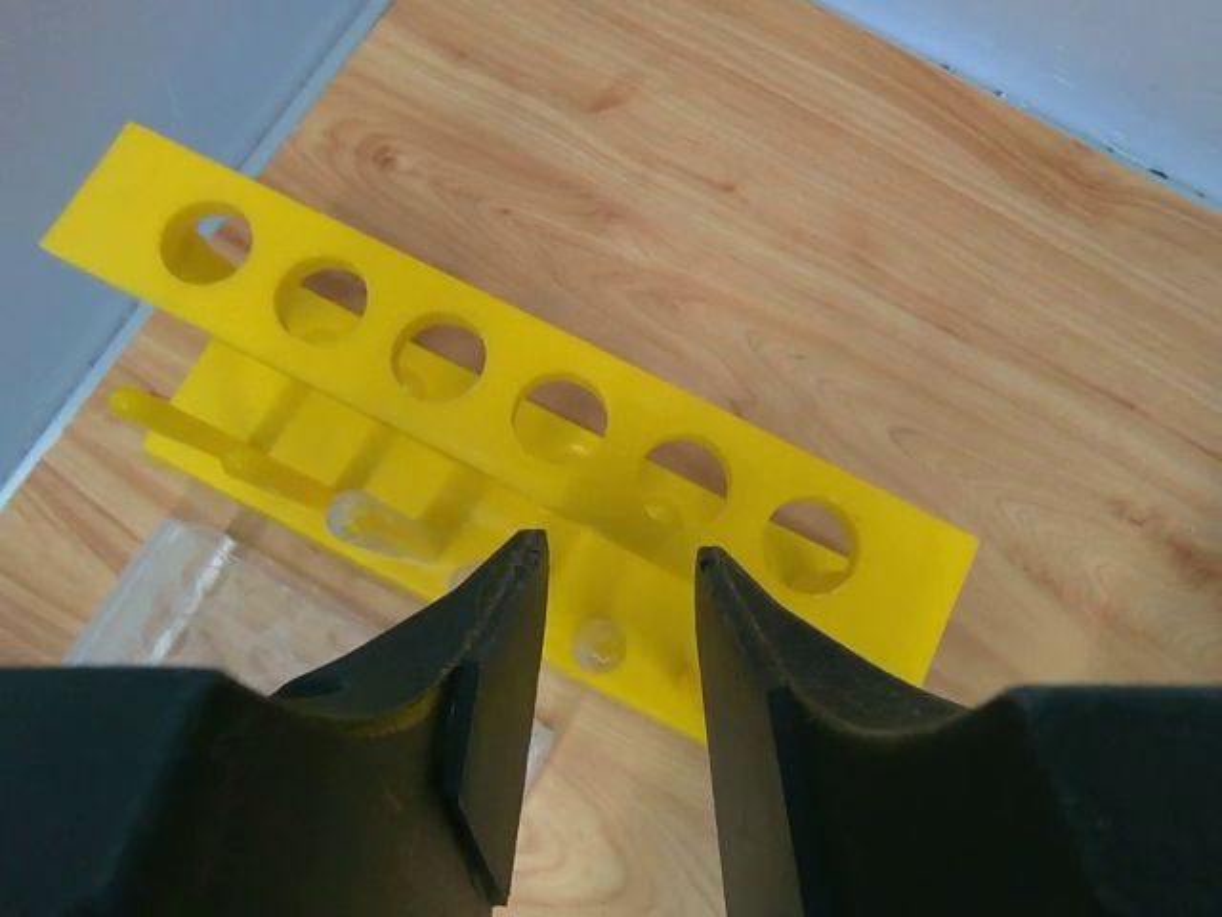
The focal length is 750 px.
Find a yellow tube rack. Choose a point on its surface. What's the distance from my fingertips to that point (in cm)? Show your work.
Where the fingertips would meet: at (619, 558), depth: about 14.9 cm
Yellow tube rack: at (379, 415), depth: about 16.9 cm
Ahead = object depth - fingertip depth = 16.9 - 14.9 = 2.0 cm
Right of the fingertips: about -5.4 cm
Down from the fingertips: about -3.0 cm
Distance = sqrt(ahead^2 + right^2 + down^2) = sqrt(2.0^2 + (-5.4)^2 + (-3.0)^2) = 6.5 cm
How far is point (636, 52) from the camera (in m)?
0.299
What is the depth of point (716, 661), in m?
0.116
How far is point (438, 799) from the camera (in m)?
0.069
